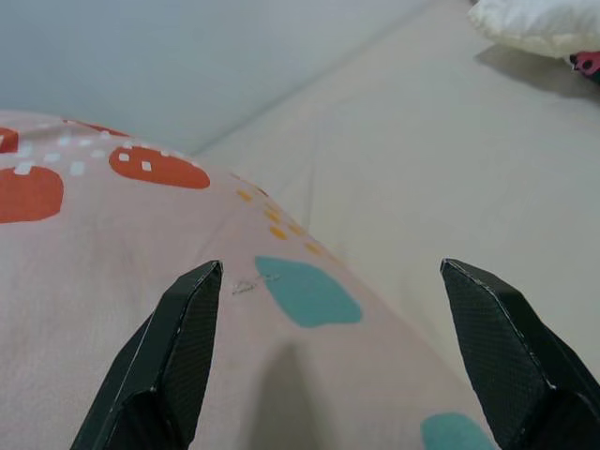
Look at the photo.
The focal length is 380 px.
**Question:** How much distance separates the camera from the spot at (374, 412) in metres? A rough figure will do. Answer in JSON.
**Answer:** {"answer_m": 0.14}

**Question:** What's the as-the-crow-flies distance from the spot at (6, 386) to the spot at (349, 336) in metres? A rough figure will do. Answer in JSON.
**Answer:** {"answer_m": 0.13}

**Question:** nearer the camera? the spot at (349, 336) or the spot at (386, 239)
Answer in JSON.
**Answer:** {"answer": "spot at (349, 336)"}

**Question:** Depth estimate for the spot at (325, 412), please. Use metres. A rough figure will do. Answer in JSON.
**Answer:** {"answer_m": 0.14}

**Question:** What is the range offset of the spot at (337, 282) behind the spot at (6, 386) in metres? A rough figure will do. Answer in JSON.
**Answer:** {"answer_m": 0.11}

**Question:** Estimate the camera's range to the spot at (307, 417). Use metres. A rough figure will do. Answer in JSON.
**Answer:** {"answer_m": 0.13}

